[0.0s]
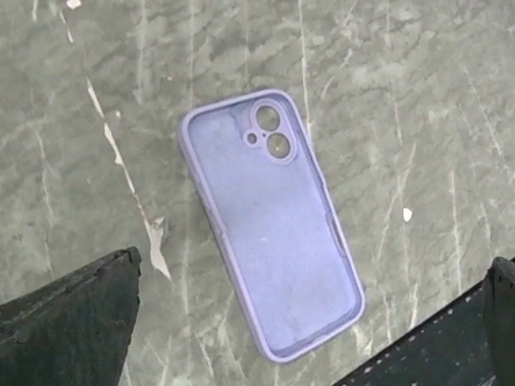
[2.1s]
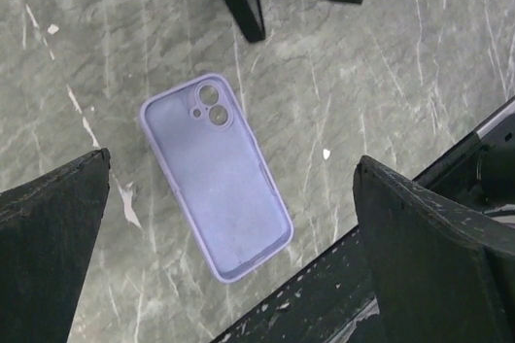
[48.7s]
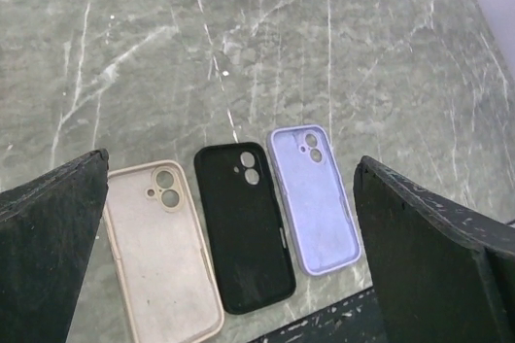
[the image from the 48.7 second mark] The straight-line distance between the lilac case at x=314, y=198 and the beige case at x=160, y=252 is 17.2 cm.
